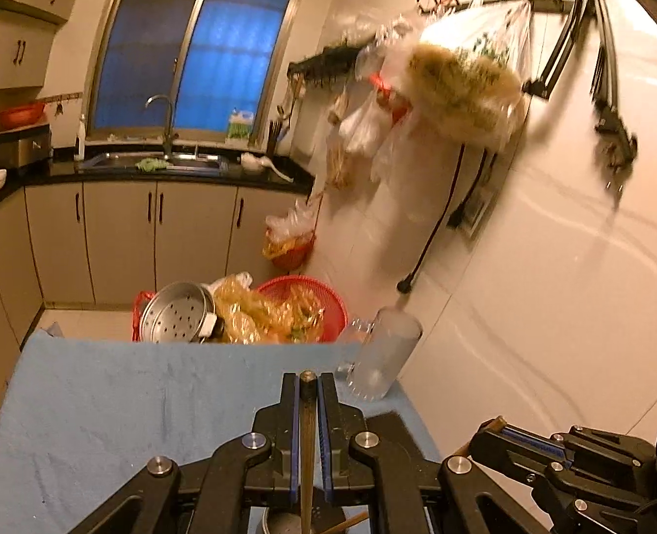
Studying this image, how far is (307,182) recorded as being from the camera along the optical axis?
1.411 m

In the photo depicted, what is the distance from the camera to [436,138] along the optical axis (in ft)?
1.885

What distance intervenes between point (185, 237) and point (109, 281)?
19.45 inches

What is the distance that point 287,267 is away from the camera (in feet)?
4.428

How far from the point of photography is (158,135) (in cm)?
152.7

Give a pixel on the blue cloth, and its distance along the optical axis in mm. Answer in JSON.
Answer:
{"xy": [132, 410], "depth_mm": 323}

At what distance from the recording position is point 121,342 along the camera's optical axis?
415 mm

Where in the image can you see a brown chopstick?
(306, 459)

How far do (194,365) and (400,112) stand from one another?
70.0cm

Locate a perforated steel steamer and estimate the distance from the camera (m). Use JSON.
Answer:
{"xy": [179, 314], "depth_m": 0.794}

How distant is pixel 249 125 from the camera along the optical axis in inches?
65.21

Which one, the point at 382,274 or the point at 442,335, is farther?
the point at 382,274

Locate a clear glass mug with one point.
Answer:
(380, 360)

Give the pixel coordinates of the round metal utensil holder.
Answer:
(282, 533)

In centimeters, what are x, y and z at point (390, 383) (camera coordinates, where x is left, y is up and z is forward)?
(-11.1, -19.8, 48.8)

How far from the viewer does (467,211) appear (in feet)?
1.856

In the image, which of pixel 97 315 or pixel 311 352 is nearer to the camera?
pixel 311 352

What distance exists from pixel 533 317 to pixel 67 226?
1703 millimetres

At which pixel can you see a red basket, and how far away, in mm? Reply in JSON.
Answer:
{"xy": [333, 307], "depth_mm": 929}

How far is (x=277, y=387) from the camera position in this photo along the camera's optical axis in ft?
1.497

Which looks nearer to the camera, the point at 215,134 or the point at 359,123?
the point at 359,123

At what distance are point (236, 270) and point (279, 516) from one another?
1.373 m

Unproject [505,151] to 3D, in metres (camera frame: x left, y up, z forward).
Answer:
(-0.345, 0.234, 0.485)
